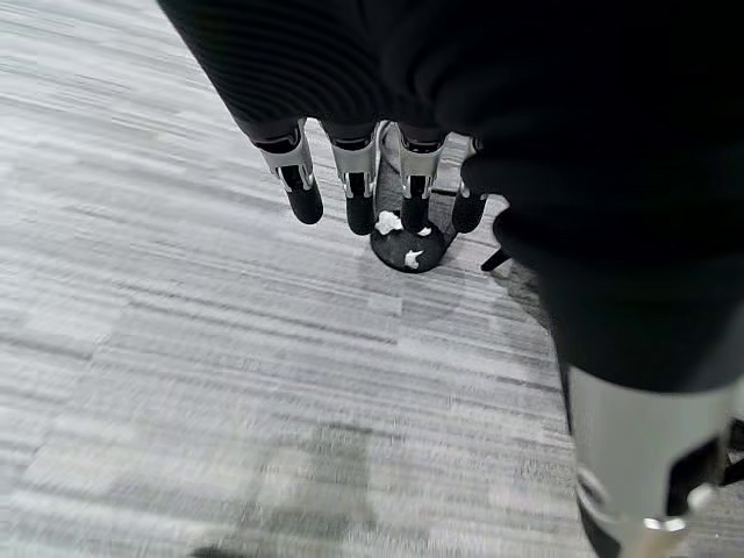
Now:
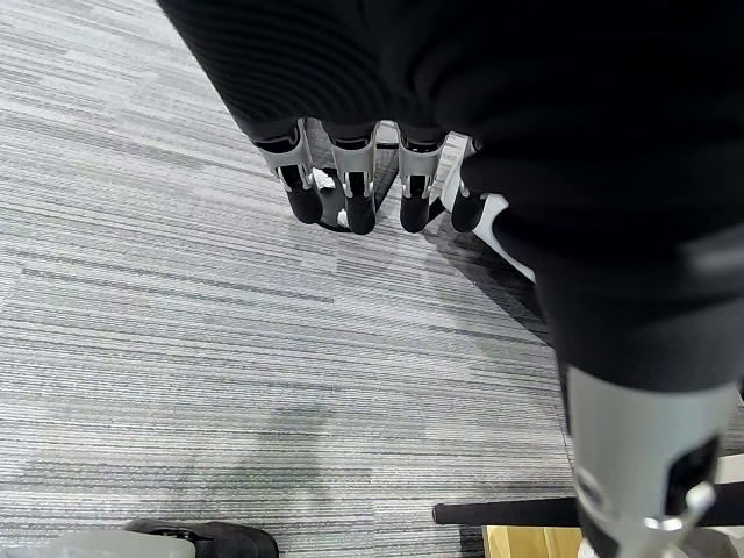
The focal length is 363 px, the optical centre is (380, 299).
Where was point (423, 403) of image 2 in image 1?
[489, 464]
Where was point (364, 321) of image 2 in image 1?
[427, 366]
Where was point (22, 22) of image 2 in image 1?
[145, 84]
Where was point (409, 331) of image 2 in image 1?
[475, 381]
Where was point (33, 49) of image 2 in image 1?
[153, 108]
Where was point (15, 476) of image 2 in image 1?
[101, 495]
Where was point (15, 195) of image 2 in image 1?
[130, 236]
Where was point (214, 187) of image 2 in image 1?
[294, 230]
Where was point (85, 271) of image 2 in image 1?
[180, 305]
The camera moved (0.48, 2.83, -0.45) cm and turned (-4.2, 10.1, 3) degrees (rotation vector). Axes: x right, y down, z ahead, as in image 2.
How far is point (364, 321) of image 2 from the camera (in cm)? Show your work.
Same point in image 1: (427, 366)
Lens distortion: small
With the camera's turn undone = (427, 366) rotated by (4.2, -10.1, -3) degrees = (365, 338)
Parallax in y = 338 - 321 = 17 px
Pixels from centre = 338 - 299 = 39 px
Depth = (focal length × move down - pixels from centre × move ahead) / parallax = (363 × 2.83 - 39 × (-0.45)) / 17 = (1027.29 - (-17.55)) / 17 = 1044.84 / 17 = 61.5 cm
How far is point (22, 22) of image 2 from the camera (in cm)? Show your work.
Same point in image 1: (145, 84)
Lens distortion: too large to triangulate
Depth ≈ 66.1 cm
